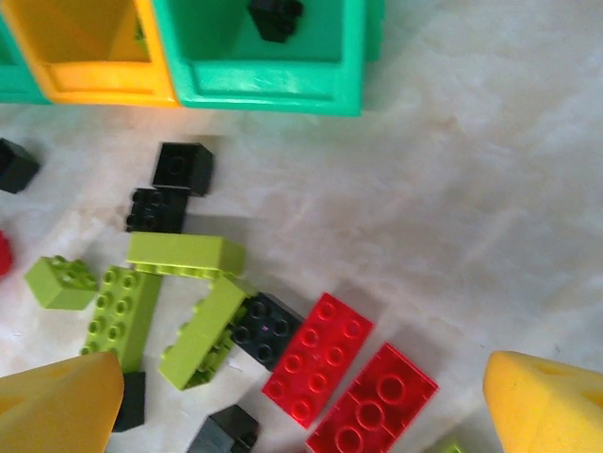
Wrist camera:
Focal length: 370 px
> Tell the distance of the fingers tips to the red lego at pixel (325,344). A rough figure will do.
10 centimetres
> Tell the distance of the fingers tips to the lime green lego at pixel (61,283). A rough figure will do.
21 centimetres
> Tell the distance of the fingers tips to the green brick at pixel (191,360). A rough figure will do.
13 centimetres
